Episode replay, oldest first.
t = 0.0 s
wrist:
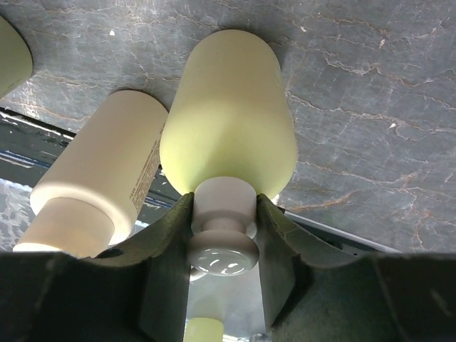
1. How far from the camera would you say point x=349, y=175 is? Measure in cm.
29.9 cm
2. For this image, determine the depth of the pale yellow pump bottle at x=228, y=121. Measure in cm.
14.0 cm
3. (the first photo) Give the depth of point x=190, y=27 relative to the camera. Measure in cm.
21.1 cm
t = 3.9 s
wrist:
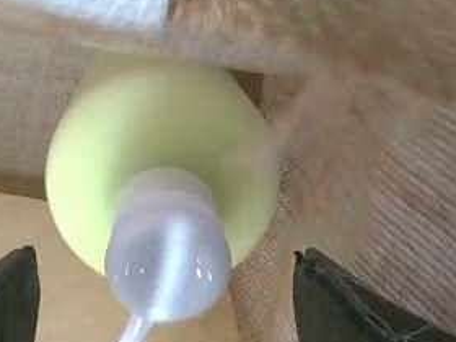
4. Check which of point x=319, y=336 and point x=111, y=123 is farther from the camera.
point x=111, y=123
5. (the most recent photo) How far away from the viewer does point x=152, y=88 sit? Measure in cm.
16.2 cm
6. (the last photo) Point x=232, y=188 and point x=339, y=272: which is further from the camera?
point x=232, y=188
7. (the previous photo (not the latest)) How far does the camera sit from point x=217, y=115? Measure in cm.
14.1 cm
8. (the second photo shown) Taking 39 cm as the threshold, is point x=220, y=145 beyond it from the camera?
no
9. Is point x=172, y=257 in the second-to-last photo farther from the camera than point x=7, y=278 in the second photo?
no
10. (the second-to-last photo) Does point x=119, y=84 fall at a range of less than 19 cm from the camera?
no
